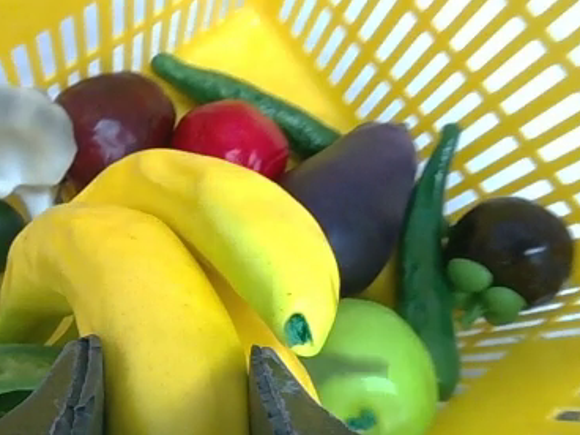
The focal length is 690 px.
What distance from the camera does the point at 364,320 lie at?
301 mm

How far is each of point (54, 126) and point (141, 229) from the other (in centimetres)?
21.2

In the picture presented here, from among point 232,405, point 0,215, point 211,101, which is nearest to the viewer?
point 232,405

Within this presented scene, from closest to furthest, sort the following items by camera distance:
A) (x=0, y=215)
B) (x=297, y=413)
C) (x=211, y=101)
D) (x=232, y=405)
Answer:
(x=297, y=413) → (x=232, y=405) → (x=0, y=215) → (x=211, y=101)

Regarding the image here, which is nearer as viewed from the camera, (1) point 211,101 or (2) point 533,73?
(2) point 533,73

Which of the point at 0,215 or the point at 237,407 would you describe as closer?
the point at 237,407

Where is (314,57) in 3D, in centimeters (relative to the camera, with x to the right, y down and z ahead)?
(1.3, -10.5, 46.9)

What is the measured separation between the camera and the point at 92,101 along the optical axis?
1.236ft

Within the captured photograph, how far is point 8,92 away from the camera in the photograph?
12.79 inches

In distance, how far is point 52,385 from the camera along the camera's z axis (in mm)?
103

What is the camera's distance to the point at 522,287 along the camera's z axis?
372mm

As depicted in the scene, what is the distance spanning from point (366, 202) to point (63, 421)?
0.286 meters

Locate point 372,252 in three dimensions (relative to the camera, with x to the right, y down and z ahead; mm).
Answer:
(40, 19, 357)

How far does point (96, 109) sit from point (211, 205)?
248mm

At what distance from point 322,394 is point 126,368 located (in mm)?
182

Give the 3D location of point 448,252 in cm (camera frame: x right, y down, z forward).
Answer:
(8.6, 2.1, 39.4)

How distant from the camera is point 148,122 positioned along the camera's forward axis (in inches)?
15.30

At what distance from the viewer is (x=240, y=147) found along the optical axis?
0.388 m

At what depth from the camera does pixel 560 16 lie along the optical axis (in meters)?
0.337

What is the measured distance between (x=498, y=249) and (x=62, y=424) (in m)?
0.316

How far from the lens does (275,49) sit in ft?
1.577

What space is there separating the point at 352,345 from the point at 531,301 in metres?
0.130
